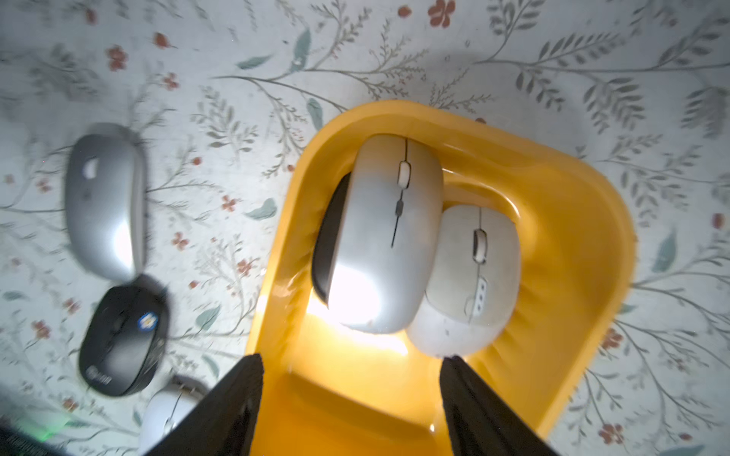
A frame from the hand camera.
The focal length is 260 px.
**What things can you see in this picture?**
There are several computer mice, some inside a yellow-orange bin and some beside it, on a patterned cloth, with two dark gripper fingers at the bottom.

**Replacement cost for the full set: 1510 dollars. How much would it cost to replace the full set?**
Replacing the full set would cost 1510 dollars.

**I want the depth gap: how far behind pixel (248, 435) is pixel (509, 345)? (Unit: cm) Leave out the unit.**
8.7

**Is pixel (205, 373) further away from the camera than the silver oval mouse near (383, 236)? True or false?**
true

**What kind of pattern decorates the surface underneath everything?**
It has a pale background printed with leafy sprigs and small reddish flowers.

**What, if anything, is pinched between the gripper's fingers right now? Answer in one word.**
Nothing

